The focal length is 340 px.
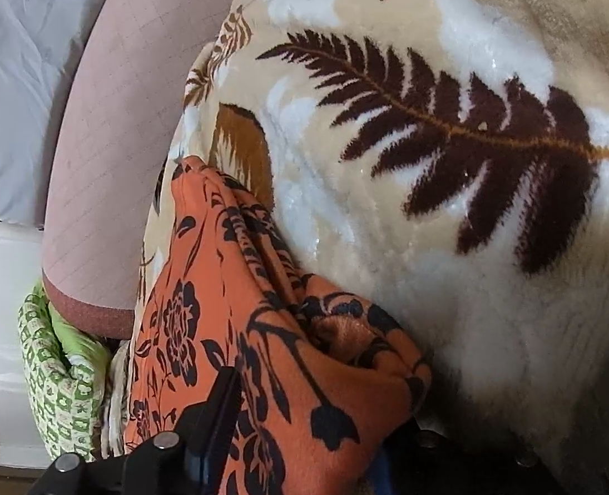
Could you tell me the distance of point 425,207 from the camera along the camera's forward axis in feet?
0.27

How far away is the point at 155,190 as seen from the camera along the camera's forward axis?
442 mm

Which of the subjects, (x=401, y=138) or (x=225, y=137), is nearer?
(x=401, y=138)

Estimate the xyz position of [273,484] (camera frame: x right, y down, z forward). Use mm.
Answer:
(-9, 69, 82)

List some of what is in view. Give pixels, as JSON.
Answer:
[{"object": "grey pillow", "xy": [2, 98]}]

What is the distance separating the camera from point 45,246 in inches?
20.40

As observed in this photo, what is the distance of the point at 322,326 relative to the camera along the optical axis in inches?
4.04

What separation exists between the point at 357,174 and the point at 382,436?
81 mm

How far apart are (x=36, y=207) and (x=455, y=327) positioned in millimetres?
721

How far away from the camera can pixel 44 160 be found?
1.603ft

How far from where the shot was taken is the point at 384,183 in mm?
100

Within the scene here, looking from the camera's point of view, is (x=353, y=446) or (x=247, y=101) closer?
(x=353, y=446)

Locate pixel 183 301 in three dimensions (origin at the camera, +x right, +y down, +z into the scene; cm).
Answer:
(-7.7, 3.4, 20.8)

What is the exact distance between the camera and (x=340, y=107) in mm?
134

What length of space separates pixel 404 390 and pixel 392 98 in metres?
0.10

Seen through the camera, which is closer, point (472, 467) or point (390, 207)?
point (472, 467)

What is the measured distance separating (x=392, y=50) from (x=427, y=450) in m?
0.14

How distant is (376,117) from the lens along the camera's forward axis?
113 mm
